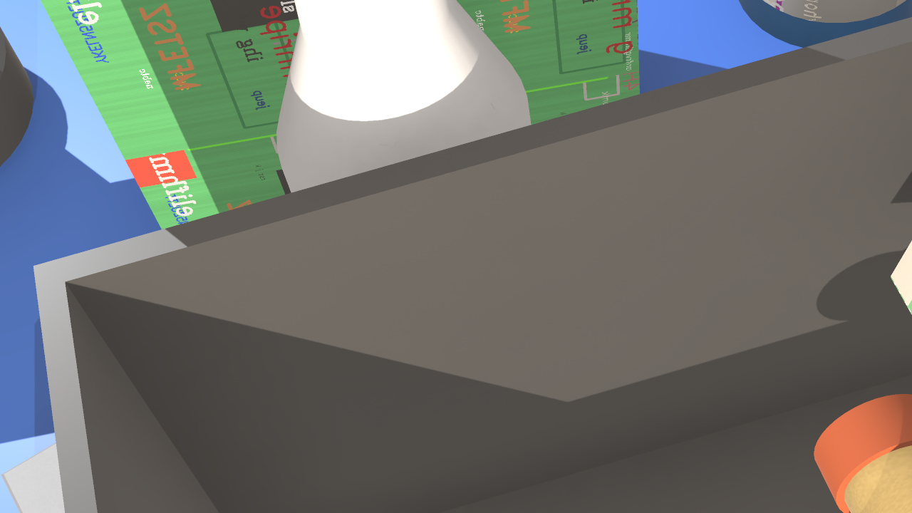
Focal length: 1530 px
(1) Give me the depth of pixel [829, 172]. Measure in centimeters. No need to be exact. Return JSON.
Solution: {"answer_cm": 35}
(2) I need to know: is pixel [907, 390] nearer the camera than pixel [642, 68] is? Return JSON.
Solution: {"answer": true}
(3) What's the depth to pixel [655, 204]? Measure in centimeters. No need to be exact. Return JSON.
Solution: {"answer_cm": 34}
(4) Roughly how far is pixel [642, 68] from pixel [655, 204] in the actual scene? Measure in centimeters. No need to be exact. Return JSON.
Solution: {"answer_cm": 20}
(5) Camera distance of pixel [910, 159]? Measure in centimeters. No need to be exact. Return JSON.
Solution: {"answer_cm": 35}
